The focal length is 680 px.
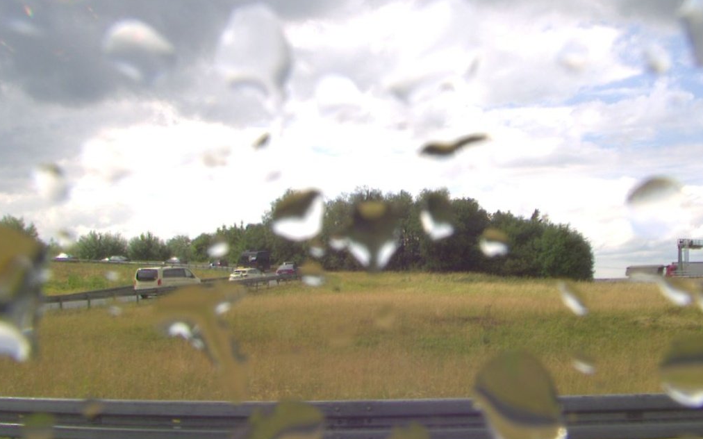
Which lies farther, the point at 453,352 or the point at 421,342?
the point at 421,342

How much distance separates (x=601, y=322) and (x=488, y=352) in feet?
27.0

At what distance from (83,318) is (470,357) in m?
15.4

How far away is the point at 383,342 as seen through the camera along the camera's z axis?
24219 mm

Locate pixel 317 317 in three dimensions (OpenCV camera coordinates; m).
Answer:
(-1.47, 4.17, 29.79)

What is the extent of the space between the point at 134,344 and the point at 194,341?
2.07 meters

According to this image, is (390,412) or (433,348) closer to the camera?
(390,412)

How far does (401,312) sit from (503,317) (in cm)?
481

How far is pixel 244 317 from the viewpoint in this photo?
94.6ft

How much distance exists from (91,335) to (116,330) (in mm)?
1416

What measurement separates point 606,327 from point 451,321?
6.26 meters

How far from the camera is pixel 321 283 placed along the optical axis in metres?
61.7

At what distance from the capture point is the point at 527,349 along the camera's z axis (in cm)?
2201

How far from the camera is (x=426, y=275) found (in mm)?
77317

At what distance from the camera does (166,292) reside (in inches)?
1535

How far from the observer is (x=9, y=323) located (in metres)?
22.6

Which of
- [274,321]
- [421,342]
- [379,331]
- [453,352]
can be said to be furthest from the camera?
[274,321]

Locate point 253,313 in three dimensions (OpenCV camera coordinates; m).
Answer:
(-4.38, 4.10, 30.61)

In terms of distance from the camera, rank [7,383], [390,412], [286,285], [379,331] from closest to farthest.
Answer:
[390,412]
[7,383]
[379,331]
[286,285]

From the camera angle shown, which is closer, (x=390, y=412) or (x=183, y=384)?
(x=390, y=412)

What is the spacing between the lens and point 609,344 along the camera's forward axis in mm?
22862

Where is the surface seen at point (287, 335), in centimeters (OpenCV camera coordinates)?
(-241, 425, 2549)

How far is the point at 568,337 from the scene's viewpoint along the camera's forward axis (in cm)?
2401
